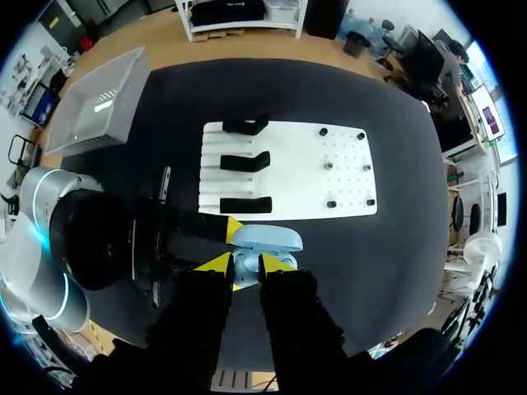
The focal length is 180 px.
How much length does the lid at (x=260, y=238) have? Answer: Physically, the lid at (x=260, y=238) is about 45 millimeters in length.
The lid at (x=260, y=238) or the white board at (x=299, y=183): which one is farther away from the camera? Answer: Depth comparison of the lid at (x=260, y=238) and the white board at (x=299, y=183): the farther is the white board.
